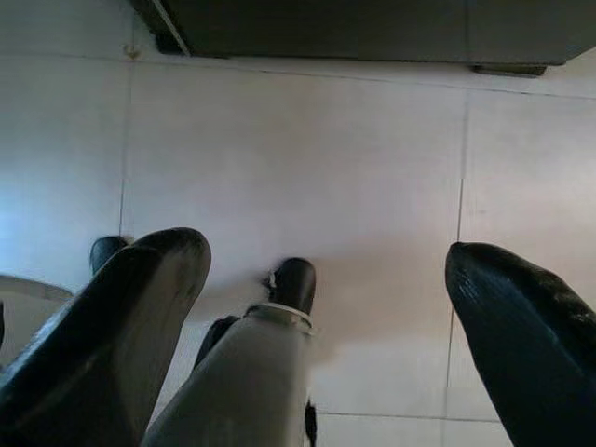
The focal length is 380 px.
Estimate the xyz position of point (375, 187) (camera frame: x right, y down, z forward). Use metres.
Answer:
(0.128, -0.053, 0.626)

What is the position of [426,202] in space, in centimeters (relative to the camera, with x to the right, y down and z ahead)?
(21.2, -2.8, 62.7)

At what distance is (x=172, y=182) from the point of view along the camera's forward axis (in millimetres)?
626

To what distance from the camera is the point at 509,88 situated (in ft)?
2.05

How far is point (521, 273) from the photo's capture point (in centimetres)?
7.5

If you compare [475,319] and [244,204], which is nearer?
[475,319]

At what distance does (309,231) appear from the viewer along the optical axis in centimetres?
62.6

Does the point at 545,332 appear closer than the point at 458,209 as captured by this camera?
Yes

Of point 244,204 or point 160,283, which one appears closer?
point 160,283

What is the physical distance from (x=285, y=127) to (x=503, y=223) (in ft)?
1.30

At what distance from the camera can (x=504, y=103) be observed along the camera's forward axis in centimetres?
62.6

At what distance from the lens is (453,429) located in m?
0.64

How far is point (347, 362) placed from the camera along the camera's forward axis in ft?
2.07

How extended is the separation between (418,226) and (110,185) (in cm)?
51.7

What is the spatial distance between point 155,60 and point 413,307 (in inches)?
23.35

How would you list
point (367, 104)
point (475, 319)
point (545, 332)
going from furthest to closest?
point (367, 104), point (475, 319), point (545, 332)

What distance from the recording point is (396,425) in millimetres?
637

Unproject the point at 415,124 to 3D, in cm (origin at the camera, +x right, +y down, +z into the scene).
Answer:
(19.5, -15.8, 62.6)

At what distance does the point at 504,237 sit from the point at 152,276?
2.204 ft

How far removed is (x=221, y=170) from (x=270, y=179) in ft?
0.27

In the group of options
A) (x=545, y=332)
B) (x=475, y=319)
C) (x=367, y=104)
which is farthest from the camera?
(x=367, y=104)

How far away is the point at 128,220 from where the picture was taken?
0.62 metres

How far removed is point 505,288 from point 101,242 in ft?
2.12
